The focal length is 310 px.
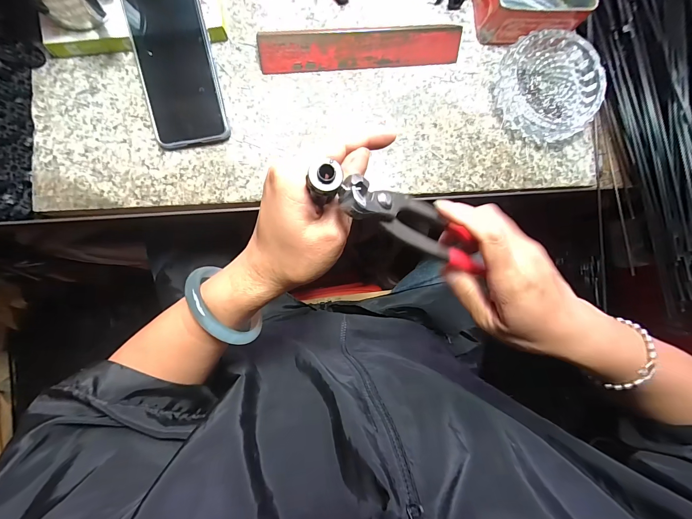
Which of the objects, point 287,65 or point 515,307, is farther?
point 287,65

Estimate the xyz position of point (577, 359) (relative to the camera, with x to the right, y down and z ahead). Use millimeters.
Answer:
(173, 75, 228)

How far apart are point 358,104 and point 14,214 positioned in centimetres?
37.9

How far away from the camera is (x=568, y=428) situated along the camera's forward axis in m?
0.34

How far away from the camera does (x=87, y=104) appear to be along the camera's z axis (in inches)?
12.80

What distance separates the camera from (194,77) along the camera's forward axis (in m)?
0.32

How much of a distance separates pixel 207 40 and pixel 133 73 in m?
0.09

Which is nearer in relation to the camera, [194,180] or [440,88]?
[194,180]

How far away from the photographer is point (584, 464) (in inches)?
9.46

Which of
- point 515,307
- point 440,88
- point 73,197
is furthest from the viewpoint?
point 440,88

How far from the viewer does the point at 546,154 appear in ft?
1.23

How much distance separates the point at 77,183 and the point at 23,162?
0.07m

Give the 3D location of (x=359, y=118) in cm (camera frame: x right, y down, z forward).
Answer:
(1.5, -16.4, 35.4)

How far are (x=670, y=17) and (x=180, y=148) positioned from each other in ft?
1.87

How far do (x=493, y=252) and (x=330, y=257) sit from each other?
4.23 inches

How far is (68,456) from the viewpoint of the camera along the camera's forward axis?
211 mm

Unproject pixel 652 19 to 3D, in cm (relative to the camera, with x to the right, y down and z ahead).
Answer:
(35.9, -28.1, 35.8)

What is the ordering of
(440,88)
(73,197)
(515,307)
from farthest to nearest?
(440,88), (73,197), (515,307)

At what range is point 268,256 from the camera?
0.19m

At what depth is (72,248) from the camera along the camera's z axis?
0.62 meters

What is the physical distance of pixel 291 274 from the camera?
7.60 inches

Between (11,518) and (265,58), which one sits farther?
(265,58)

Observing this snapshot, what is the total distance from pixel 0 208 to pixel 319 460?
1.294ft
